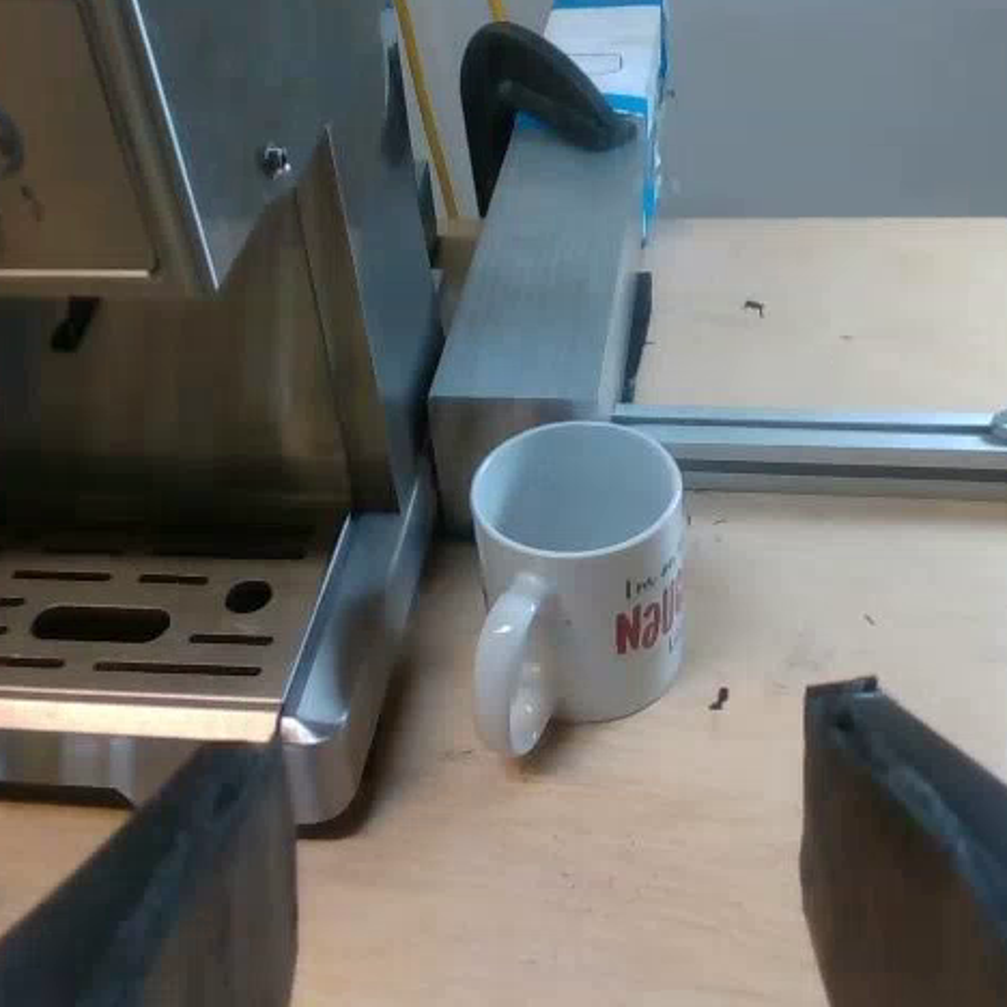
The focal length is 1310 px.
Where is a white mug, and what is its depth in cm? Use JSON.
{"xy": [579, 566], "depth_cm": 47.7}
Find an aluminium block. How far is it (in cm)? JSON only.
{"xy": [532, 298], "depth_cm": 63.6}
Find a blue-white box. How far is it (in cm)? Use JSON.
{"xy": [614, 39], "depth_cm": 87.8}
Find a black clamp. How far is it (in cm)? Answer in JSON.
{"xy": [532, 72], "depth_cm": 77.2}
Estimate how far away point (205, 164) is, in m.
0.362
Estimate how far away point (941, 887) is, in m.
0.091
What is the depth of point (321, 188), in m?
0.471
